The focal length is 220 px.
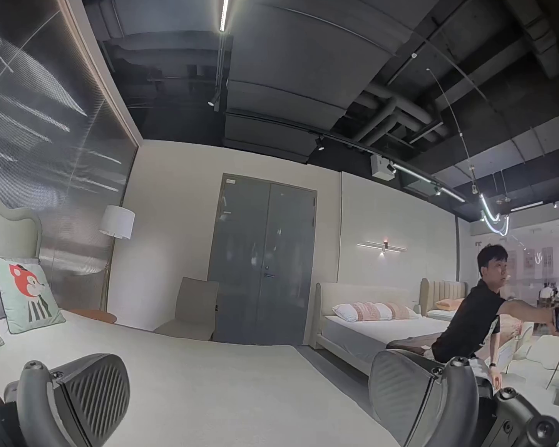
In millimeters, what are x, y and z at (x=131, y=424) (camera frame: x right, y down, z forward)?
(-362, 499, 296)

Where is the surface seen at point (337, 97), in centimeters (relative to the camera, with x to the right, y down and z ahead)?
(63.7, -132.7, 205.2)

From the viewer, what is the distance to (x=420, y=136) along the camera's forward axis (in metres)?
3.145

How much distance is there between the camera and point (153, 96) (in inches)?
119.13

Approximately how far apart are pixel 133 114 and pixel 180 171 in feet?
5.097

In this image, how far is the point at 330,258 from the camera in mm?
3220

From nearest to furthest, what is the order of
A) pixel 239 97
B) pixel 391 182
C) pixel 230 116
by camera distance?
pixel 239 97, pixel 230 116, pixel 391 182

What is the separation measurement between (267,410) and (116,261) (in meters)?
2.806

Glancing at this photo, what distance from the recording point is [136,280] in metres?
2.369

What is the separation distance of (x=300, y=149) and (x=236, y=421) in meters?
3.197

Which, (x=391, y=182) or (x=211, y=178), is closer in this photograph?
(x=211, y=178)

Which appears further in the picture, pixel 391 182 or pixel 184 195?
pixel 391 182

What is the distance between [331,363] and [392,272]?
203.1 cm

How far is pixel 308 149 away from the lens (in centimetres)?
311.6

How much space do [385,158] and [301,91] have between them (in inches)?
63.92

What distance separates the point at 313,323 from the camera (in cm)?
289.1

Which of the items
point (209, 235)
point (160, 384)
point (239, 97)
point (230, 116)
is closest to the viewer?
point (160, 384)

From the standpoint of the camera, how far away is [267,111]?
2.388 metres

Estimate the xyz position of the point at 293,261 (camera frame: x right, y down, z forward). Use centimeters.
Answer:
(19.7, 52.7, 305.2)

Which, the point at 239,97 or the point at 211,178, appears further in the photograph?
the point at 211,178

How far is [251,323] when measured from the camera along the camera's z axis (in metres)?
2.713

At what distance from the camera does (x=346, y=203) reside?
11.421 feet

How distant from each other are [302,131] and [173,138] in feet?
6.367
